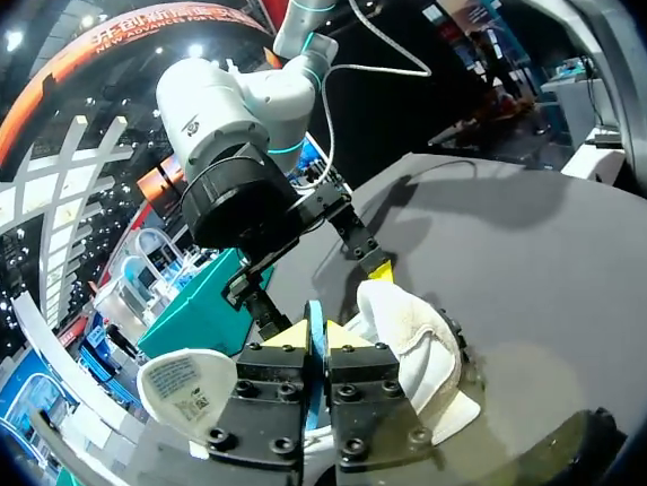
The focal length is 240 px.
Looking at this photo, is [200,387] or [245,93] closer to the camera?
[200,387]

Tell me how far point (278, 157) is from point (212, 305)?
302mm

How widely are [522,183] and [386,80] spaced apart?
2185 mm

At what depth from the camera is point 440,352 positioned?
105 millimetres

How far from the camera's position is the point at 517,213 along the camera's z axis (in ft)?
0.747

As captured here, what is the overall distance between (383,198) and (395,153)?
1838 millimetres

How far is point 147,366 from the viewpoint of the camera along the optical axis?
0.097 meters

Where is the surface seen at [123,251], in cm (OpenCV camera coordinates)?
(-538.1, 28.1, 476.6)

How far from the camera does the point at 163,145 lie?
5.305 metres

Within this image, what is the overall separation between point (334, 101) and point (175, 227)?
5504mm

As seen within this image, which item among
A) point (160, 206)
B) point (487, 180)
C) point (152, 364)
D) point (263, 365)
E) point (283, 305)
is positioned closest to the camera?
point (263, 365)

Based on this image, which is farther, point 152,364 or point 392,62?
point 392,62

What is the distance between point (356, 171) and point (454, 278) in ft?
7.094

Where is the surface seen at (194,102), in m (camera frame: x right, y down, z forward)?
(-0.131, -0.140, 0.184)

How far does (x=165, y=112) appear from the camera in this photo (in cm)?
19.6

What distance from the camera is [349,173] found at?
7.433 feet

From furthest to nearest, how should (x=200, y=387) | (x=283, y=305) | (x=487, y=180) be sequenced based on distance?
(x=283, y=305)
(x=487, y=180)
(x=200, y=387)

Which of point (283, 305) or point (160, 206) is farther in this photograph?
point (160, 206)

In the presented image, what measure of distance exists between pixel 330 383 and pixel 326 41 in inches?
25.70

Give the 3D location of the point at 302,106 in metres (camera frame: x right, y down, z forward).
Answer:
(-0.029, -0.175, 0.273)

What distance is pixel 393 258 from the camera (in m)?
0.358

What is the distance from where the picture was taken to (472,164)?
418mm

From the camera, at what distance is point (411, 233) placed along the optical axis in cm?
38.1
